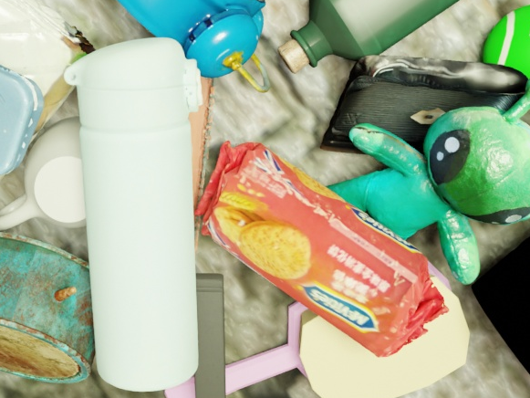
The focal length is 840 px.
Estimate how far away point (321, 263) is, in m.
0.520
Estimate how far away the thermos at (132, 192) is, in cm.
50.3
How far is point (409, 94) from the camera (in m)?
0.549
